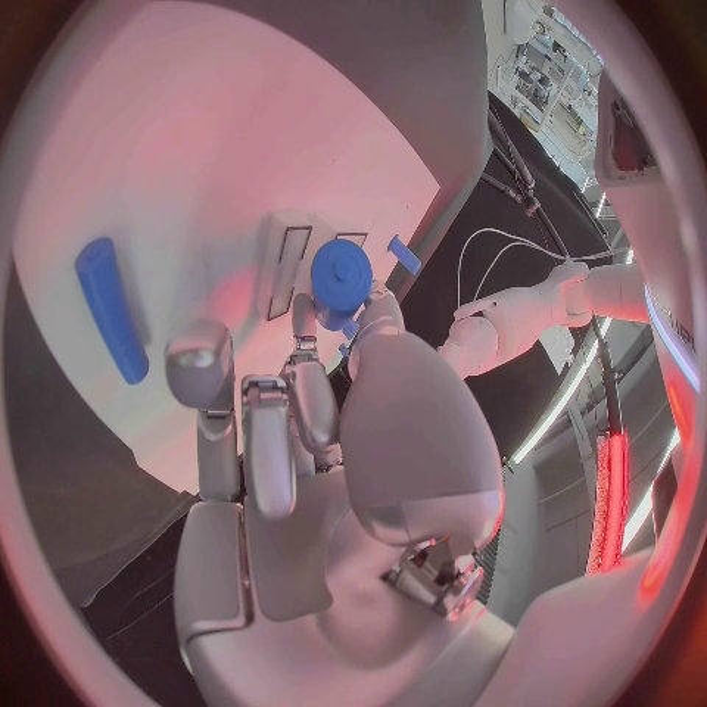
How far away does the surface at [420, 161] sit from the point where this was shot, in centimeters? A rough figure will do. It's roughly 16 centimeters from the lens.
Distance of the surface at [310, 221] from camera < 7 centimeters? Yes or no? No.
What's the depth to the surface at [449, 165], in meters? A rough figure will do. The camera is 0.22 meters from the surface at [449, 165].
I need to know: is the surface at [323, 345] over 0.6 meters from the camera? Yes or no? No.
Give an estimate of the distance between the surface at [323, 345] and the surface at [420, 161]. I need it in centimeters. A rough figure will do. Roughly 23 centimeters.
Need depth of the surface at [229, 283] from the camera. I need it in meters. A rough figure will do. Looks like 0.09 meters.
